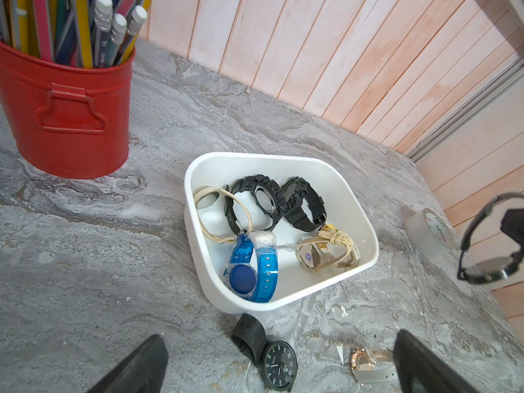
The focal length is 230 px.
- EE vertical move in image to aim at the rose gold watch at (367, 360): down
- the rose gold watch at (367, 360) camera range: 28.1 centimetres
- the cream watch at (219, 214) horizontal offset from tool tip: left 7.5 centimetres
- the cream watch at (219, 214) observed depth: 28.7 centimetres
